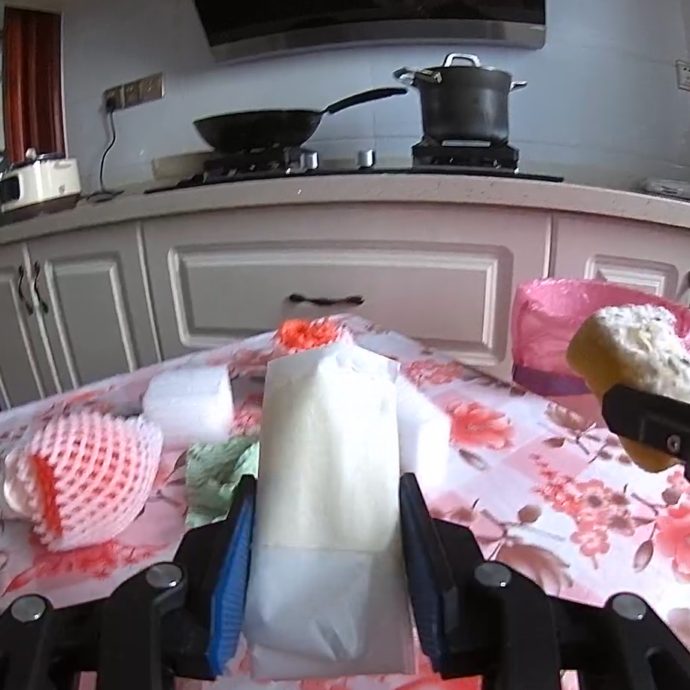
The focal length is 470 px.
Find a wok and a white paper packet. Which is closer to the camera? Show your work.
Wok: at (249, 129), depth: about 88.9 cm
White paper packet: at (329, 611), depth: about 9.7 cm
Comparison: 9.7 < 88.9
Answer: white paper packet
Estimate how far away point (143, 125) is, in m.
1.312
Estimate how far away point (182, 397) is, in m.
0.371
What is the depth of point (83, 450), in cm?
26.0
